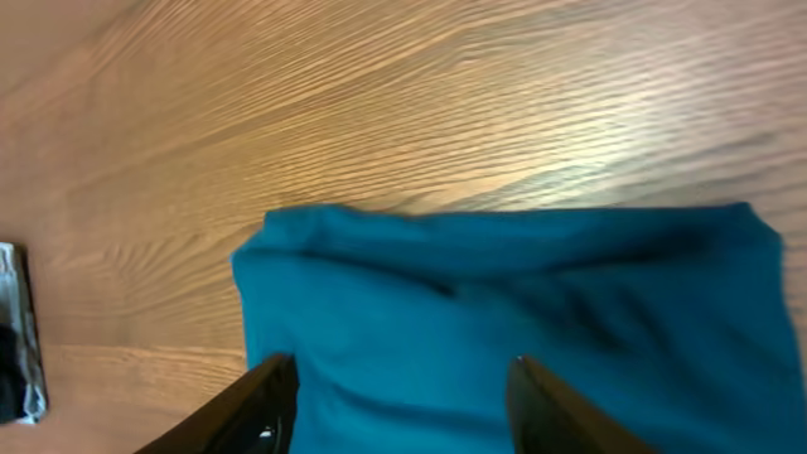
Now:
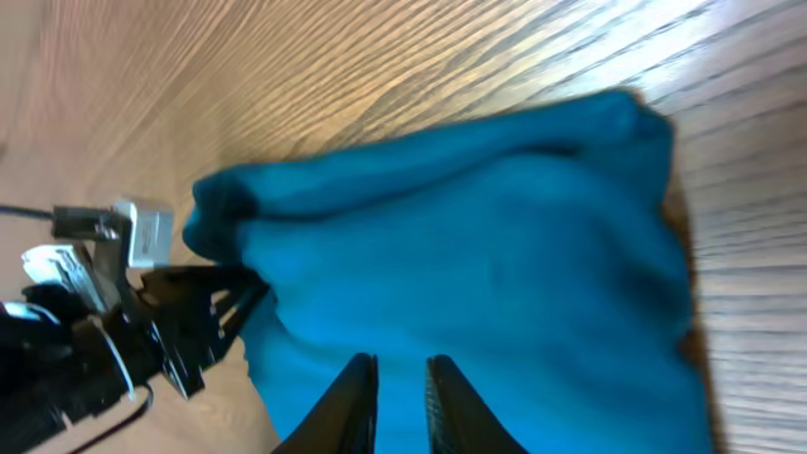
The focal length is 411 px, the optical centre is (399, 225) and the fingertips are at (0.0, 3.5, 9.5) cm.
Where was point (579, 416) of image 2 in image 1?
out of view
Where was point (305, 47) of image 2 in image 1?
[459, 117]
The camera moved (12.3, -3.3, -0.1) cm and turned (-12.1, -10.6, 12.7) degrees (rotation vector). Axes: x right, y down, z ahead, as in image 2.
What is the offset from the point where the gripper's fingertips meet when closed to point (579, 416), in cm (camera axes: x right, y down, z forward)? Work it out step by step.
In image 1: out of view, so can't triangulate
Estimated depth ≈ 19.2 cm
Right of the camera ≈ 8.5 cm
Down from the camera ≈ 9.1 cm
From the fingertips = (right, down, depth) - fingertips = (8.5, 9.1, 19.2) - (0.0, 3.5, 9.5) = (8.5, 5.6, 9.7) cm
Is that point where the fingertips would close? no
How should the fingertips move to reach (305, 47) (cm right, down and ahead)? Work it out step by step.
In image 1: (459, 117)
Lens distortion: small
Corrected for the turn = (459, 117) rotated by (12.1, 10.6, -12.7) degrees = (509, -11)
Parallax in x = 509 - 305 = 204 px
Pixels from centre = 509 - 399 = 110 px
Depth = (focal length · move right - pixels from centre · move ahead) / parallax = (411 · 12.3 - 110 · (-0.1)) / 204 = (5055.3 - (-11)) / 204 = 5066.3 / 204 = 24.8 cm
Right of the camera ≈ -5.8 cm
Down from the camera ≈ -10.9 cm
From the fingertips = (right, down, depth) - fingertips = (-5.8, -10.9, 24.8) - (0.0, 3.5, 9.5) = (-5.8, -14.4, 15.3) cm
Is that point where the fingertips would close? no
